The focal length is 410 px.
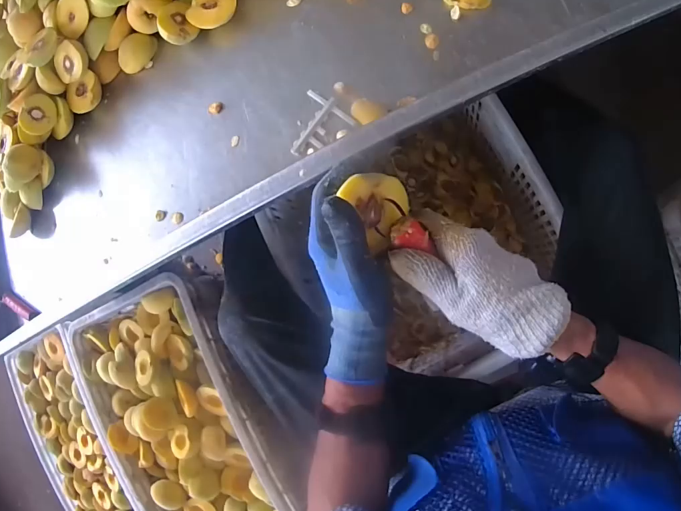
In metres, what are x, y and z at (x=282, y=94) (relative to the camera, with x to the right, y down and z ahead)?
(-0.065, -0.174, 0.420)

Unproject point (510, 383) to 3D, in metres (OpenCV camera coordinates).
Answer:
(0.200, 0.157, 0.442)

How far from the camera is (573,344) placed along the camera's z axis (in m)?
0.28

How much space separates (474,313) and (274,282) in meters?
0.27

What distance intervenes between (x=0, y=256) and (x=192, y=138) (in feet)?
1.72

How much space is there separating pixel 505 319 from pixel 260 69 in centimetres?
36.9

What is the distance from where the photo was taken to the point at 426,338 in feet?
2.47

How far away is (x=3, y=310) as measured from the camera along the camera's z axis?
0.58m

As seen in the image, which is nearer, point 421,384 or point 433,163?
point 421,384

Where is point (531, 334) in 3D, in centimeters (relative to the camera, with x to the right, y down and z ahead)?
(13.8, 6.1, 27.3)

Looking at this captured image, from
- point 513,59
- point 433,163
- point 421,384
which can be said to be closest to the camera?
point 513,59

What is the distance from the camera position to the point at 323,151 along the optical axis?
0.35 metres

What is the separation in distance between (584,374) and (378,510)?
0.714 ft

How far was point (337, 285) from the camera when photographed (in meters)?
0.31

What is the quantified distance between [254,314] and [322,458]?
0.577 feet

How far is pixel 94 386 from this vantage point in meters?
0.69

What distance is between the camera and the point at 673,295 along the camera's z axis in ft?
1.13

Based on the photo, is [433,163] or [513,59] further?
[433,163]

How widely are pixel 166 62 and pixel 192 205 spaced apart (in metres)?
0.21

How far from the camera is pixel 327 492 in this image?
0.32 m

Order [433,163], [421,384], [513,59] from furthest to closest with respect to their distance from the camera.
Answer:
[433,163] > [421,384] > [513,59]

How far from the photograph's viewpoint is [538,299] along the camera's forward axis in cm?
27.8
